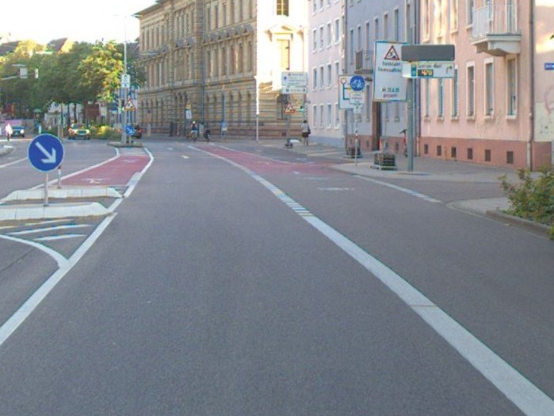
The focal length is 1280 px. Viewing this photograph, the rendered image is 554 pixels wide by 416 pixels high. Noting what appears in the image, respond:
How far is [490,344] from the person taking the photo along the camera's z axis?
9.24 metres

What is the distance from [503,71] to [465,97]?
18.8ft

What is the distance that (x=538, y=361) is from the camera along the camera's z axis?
8.57 m

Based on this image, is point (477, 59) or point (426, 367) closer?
point (426, 367)

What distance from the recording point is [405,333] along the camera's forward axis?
31.6 ft

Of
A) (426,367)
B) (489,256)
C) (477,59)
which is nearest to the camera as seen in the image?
(426,367)

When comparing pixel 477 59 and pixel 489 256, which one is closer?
pixel 489 256

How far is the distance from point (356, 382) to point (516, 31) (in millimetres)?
35980

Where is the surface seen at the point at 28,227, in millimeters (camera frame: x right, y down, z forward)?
(-3701, 272, 19231)

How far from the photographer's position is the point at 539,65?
4072 centimetres

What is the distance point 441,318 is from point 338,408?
349 cm

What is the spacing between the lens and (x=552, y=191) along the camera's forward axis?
70.3 ft

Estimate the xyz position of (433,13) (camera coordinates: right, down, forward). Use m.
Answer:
(6.95, -8.18, 56.18)

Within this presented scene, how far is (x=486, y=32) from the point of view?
47.1 metres

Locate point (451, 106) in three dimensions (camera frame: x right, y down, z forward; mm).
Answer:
(7276, -4038, 53246)

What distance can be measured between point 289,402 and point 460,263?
24.9ft

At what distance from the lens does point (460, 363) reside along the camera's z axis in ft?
27.8

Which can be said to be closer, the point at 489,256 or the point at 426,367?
the point at 426,367

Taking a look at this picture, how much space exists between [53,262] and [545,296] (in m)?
5.53

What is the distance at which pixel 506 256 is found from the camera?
15676mm

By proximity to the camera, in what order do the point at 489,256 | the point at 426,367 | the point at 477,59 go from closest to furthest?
the point at 426,367 → the point at 489,256 → the point at 477,59

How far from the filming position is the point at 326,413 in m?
7.04

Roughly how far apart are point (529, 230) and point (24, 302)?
399 inches
